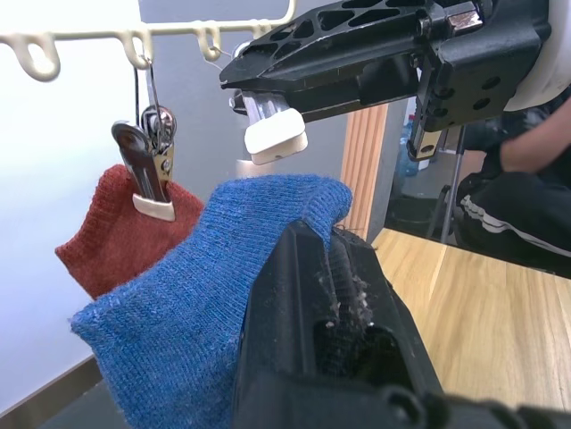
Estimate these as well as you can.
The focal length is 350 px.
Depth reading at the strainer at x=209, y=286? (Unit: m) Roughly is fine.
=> No strainer in this image
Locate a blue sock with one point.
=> x=206, y=286
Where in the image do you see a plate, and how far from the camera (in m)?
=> No plate visible
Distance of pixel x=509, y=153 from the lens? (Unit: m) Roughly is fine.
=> 0.85
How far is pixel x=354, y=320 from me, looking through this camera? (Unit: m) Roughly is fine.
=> 0.06
